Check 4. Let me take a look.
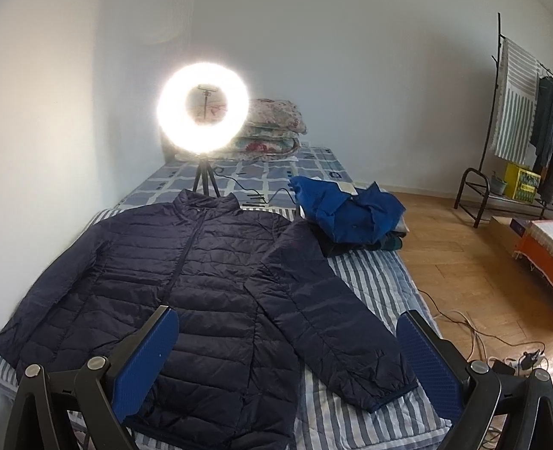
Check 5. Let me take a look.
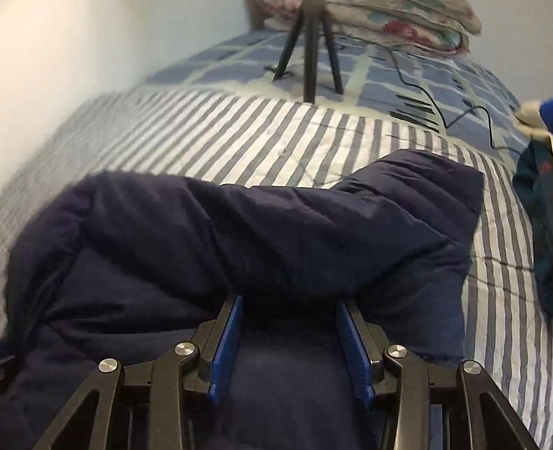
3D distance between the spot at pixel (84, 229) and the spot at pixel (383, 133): 32.4 centimetres
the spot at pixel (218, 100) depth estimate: 36.1 centimetres
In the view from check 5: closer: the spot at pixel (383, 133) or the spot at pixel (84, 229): The spot at pixel (84, 229)
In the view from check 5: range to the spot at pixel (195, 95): 37.2 centimetres
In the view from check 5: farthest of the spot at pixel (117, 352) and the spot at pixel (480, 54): The spot at pixel (480, 54)
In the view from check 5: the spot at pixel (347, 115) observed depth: 33.4 centimetres
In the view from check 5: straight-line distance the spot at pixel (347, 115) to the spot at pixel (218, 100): 19.1 centimetres
